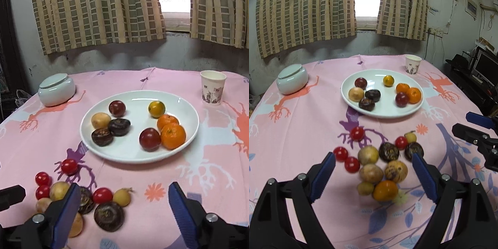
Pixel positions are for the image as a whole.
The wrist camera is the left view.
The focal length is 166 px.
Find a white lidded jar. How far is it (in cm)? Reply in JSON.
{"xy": [56, 88], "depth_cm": 49.1}
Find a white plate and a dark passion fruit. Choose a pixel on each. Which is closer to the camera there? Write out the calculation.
White plate: pixel (189, 113), depth ≈ 35.1 cm
Dark passion fruit: pixel (108, 216), depth ≈ 20.7 cm
Compare the depths: 20.7 < 35.1
Closer to the camera: dark passion fruit
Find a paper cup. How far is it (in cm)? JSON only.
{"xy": [212, 88], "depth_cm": 35.8}
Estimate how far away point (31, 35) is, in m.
1.039
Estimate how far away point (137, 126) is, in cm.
36.8
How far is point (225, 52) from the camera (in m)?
0.777
